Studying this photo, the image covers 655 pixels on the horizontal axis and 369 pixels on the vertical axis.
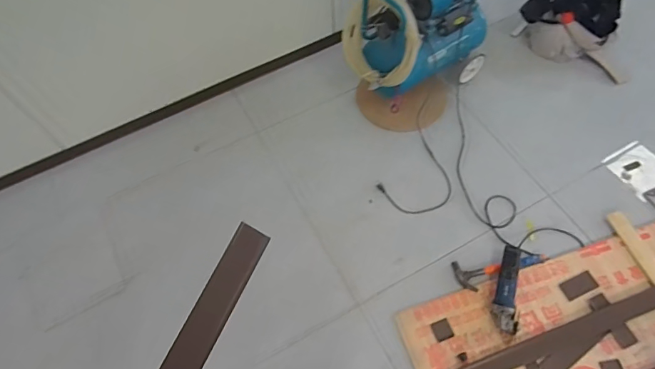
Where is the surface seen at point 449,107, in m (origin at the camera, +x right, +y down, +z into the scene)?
(0.507, -0.319, 1.765)

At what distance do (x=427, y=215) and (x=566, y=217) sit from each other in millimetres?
488

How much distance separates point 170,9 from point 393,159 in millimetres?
1009

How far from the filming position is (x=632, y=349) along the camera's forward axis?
1.305 metres

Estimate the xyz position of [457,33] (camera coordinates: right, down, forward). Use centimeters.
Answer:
(50.6, -58.8, 166.5)

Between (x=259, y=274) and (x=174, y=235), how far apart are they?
1.283ft

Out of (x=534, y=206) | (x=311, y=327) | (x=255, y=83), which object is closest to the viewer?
(x=311, y=327)

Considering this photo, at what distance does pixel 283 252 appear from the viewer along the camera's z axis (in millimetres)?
1456

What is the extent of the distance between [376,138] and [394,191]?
25.7cm

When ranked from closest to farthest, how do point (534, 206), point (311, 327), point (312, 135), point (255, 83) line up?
point (311, 327), point (534, 206), point (312, 135), point (255, 83)

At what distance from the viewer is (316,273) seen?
1439mm

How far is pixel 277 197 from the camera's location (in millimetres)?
1565

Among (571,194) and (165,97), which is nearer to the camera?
(571,194)

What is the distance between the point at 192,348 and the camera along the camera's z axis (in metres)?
0.581

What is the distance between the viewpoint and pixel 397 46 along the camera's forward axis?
5.032ft

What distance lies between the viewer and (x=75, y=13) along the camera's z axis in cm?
133.3

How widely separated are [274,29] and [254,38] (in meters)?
0.100

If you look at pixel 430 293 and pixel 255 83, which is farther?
pixel 255 83

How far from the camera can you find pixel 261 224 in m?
1.491

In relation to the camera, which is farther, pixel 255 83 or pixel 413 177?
pixel 255 83

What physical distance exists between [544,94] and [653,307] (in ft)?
3.485

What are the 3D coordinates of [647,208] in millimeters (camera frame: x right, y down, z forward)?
(1159, 88, 1545)

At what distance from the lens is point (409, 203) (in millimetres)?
1578
